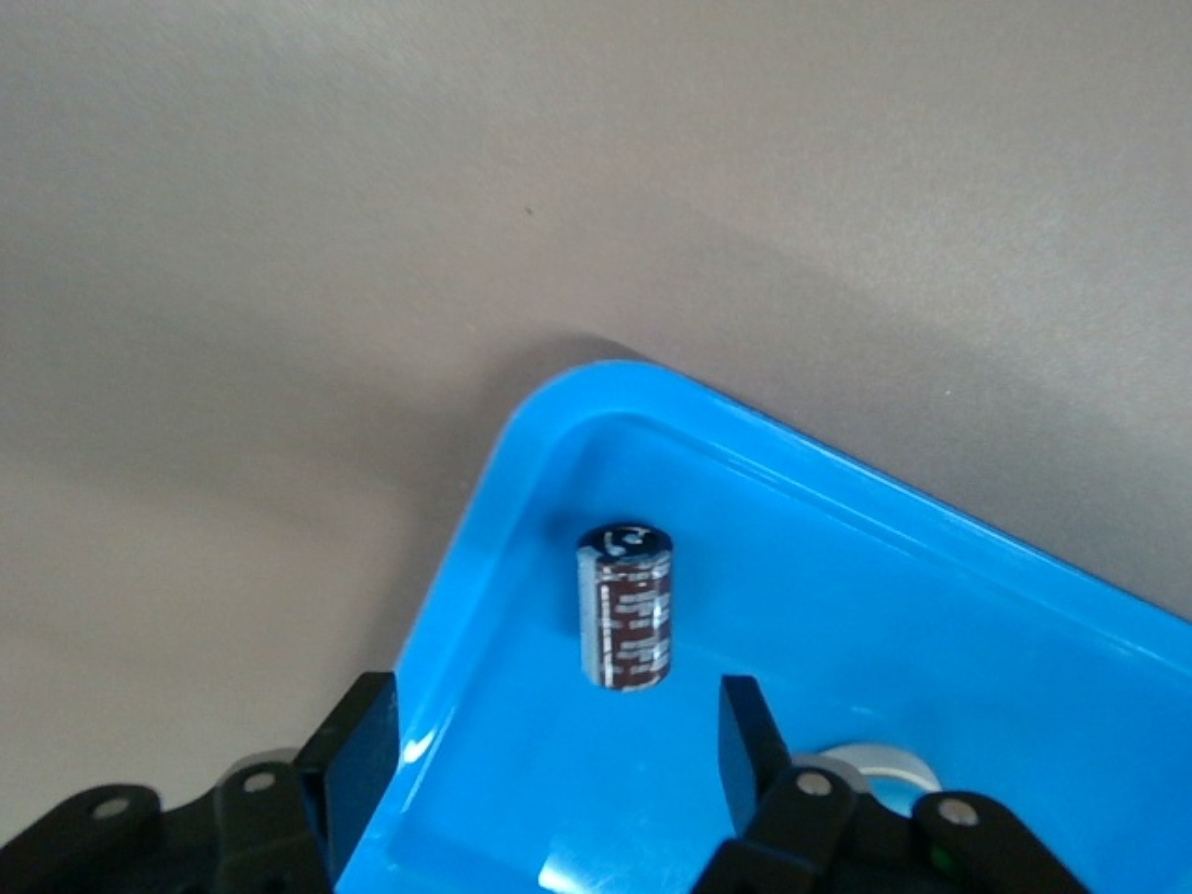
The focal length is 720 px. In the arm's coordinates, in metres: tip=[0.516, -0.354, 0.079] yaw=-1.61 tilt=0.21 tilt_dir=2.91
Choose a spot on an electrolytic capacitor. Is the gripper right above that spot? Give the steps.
Electrolytic capacitor: pixel (626, 608)
Going straight down, the gripper lands at: (576, 599)
Error right in the picture ≈ 0.016 m
Error up in the picture ≈ 0.001 m
Picture right, in the arm's axes = (cos(yaw), sin(yaw)) = (cos(-1.61), sin(-1.61)) = (-0.039, -0.999)
Picture up, in the arm's axes = (-sin(yaw), cos(yaw)) = (0.999, -0.039)
Move = error right · picture right + error up · picture up = 0.016 · (-0.039, -0.999) + 0.001 · (0.999, -0.039) = (0.000, -0.016) m
Target = tip + move = (0.516, -0.354) + (0.000, -0.016) = (0.516, -0.370) m
Distance to move = √(0.000² + (-0.016)²) = 0.016 m
Lined up (within 0.02 m)? 0.016 < 0.02, so yes
